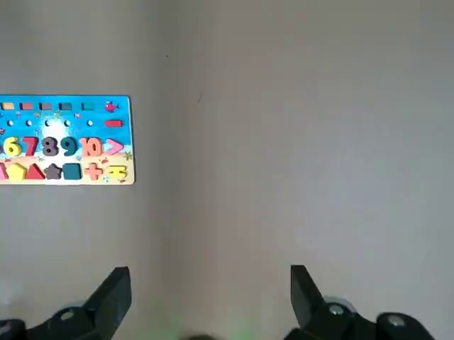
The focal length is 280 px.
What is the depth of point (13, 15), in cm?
50.1
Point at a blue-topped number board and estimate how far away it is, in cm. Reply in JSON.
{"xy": [60, 139], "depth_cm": 54.5}
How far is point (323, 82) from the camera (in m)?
0.523
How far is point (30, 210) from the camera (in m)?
0.578
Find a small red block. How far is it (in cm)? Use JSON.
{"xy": [33, 173], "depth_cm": 55.9}
